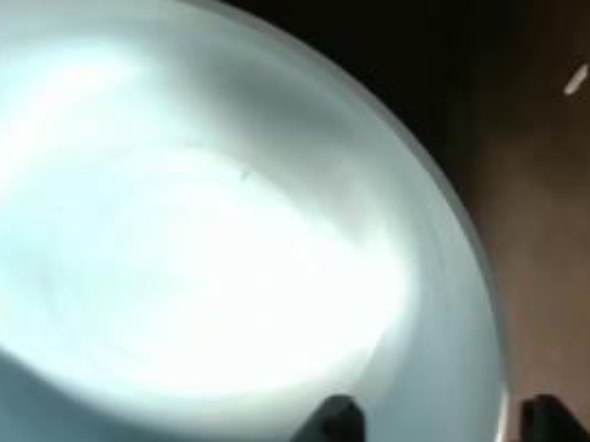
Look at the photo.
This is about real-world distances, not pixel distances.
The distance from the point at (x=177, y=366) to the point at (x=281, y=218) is 4.1 centimetres.
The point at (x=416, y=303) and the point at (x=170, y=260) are 5.1 centimetres apart.
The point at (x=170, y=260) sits 15.2 centimetres from the camera.
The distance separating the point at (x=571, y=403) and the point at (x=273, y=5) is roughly 10.7 centimetres.
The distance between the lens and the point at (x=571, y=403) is 15.3 centimetres.
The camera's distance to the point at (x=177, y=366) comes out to 16.0 centimetres.
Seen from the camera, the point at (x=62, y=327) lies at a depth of 16.0 centimetres.
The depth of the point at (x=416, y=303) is 13.9 centimetres.
